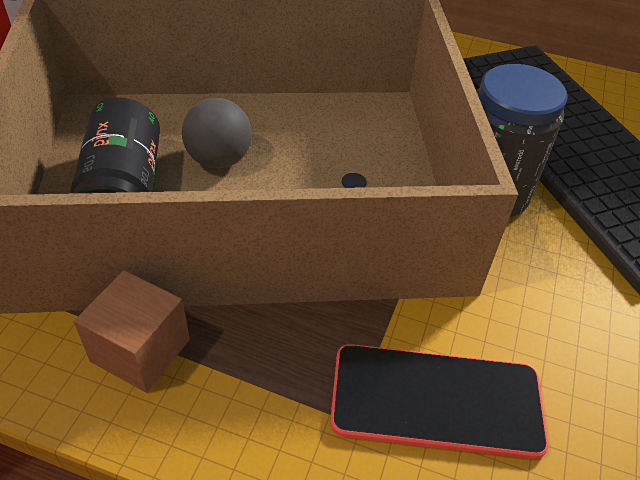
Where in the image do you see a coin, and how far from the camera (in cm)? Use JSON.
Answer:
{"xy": [353, 180], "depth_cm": 63.2}

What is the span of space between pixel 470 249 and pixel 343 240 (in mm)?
102

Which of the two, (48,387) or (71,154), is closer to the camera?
(48,387)

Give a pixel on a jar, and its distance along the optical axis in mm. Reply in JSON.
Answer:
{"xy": [118, 149], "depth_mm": 551}

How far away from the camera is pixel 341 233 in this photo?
1.564 feet

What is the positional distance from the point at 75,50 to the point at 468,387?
50.9 centimetres

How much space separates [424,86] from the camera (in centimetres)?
67.2

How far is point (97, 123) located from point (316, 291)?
0.249m

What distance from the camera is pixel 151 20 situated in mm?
649

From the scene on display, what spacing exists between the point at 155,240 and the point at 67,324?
114mm

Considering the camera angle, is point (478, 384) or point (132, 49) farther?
point (132, 49)

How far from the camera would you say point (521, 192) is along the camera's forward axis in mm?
584

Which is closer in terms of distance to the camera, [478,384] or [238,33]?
[478,384]

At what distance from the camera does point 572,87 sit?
2.418 feet

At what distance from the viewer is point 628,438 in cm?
46.9

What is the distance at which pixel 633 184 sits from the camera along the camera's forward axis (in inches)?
24.80

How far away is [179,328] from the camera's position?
0.481 m

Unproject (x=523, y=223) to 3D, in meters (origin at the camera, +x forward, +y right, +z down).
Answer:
(0.611, 0.192, -0.016)

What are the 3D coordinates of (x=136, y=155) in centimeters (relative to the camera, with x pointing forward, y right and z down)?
(55.8, -15.8, -7.3)
